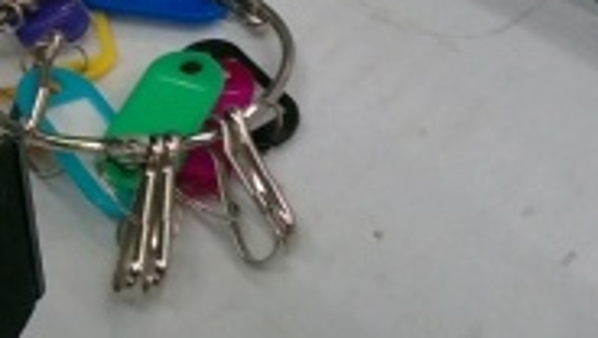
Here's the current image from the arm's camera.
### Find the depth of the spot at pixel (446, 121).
194mm

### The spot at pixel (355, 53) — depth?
210mm

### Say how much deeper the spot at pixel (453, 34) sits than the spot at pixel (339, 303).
58mm

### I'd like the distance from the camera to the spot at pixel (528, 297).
160mm

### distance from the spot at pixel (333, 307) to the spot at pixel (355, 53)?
84mm

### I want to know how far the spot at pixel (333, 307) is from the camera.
158mm

